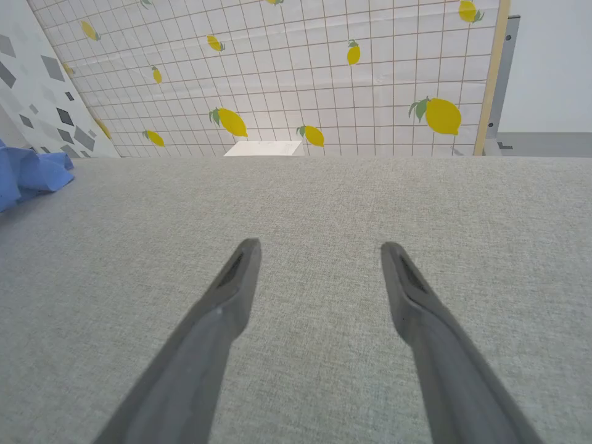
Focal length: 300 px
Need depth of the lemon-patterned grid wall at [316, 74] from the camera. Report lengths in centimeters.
approximately 73.8 cm
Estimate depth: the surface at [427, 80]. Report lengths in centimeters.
approximately 65.5 cm
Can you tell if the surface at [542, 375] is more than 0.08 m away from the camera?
yes
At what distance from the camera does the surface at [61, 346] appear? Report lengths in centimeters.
approximately 17.3 cm
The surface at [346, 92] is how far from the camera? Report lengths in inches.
approximately 29.1 in
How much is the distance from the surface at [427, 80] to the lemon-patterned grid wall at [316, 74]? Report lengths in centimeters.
approximately 25.9 cm
